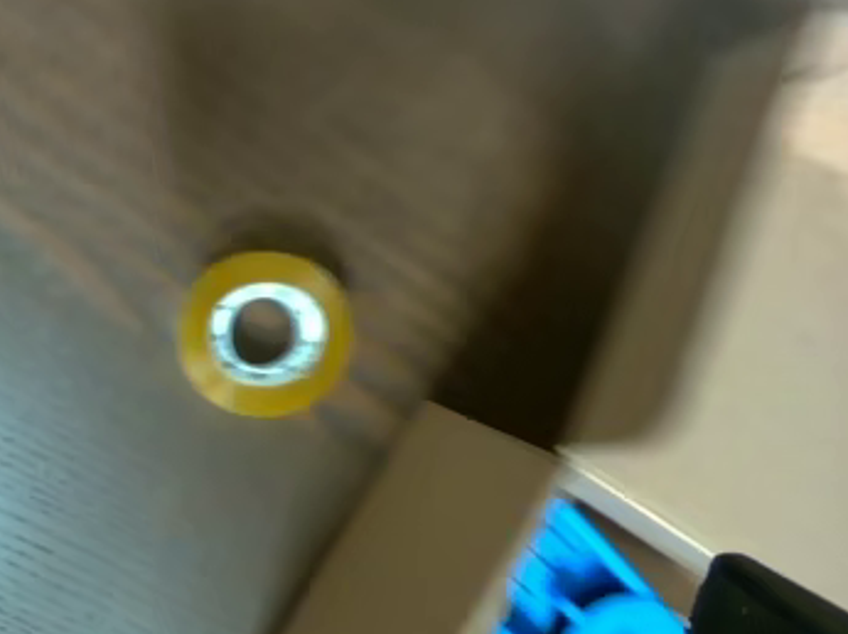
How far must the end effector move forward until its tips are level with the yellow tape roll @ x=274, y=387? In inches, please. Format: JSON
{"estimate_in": 6.4}
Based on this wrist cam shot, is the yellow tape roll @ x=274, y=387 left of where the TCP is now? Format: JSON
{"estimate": true}
